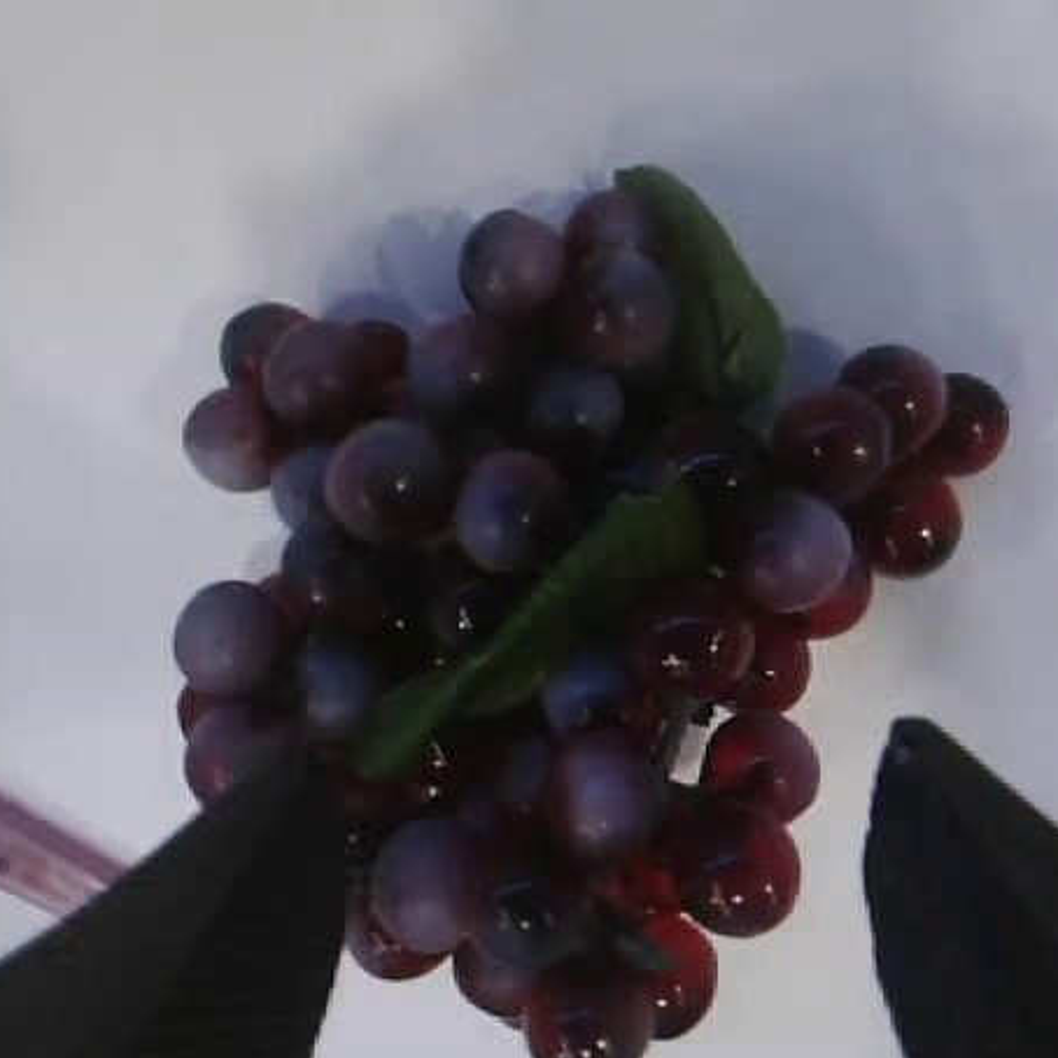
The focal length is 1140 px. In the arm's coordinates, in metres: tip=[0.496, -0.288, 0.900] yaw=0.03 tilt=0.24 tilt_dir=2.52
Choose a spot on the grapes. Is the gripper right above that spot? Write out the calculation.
Grapes: at (562, 607)
Going straight down, the gripper lands at: (650, 619)
Offset right in the picture ≈ -0.012 m
Offset up in the picture ≈ 0.002 m
Picture right, in the arm's axes = (cos(yaw), sin(yaw)) = (cos(0.03), sin(0.03)) = (1.000, 0.030)
Picture up, in the arm's axes = (-sin(yaw), cos(yaw)) = (-0.030, 1.000)
Move = offset right * picture right + offset up * picture up = -0.012 * (1.000, 0.030) + 0.002 * (-0.030, 1.000) = (-0.012, 0.002) m
Goal = tip + move = (0.496, -0.288) + (-0.012, 0.002) = (0.484, -0.286) m
Distance to move = sqrt((-0.012)^2 + 0.002^2) = 0.012 m
Lined up (within 0.02 m)? 0.012 < 0.02, so yes
